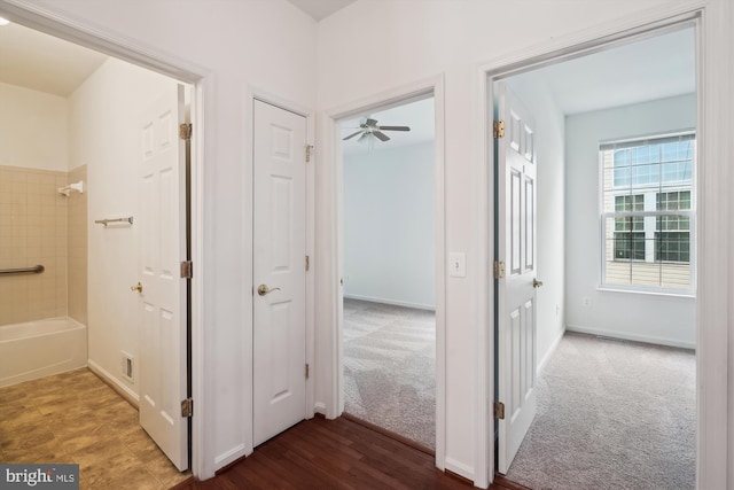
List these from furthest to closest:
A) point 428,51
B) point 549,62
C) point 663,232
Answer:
point 663,232, point 428,51, point 549,62

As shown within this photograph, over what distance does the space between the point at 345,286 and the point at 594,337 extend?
4438mm

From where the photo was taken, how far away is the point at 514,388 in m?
1.96

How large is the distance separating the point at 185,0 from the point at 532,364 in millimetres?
2999

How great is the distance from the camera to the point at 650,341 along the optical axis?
162 inches

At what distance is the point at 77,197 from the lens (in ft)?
11.4

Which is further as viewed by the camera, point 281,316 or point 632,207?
point 632,207

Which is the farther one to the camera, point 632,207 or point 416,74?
point 632,207

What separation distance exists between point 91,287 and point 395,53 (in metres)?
3.43

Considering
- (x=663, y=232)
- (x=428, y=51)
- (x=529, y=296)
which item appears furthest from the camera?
(x=663, y=232)

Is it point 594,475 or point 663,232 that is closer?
point 594,475

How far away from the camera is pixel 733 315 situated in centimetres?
119

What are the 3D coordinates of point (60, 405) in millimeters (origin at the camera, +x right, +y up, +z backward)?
(-2368, -1239, -2578)

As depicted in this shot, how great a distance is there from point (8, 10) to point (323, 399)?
2.49m

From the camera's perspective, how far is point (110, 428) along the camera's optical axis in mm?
2264

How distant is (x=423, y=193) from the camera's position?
19.3ft

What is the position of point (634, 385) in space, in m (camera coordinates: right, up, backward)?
(2.39, -1.25, -2.98)

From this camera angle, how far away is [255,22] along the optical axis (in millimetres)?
1999

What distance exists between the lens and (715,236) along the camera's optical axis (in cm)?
121

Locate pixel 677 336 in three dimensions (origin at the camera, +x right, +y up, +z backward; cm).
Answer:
(369, -109, -398)

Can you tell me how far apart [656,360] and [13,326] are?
6.69 meters

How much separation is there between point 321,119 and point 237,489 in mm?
2254

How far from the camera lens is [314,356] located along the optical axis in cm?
241
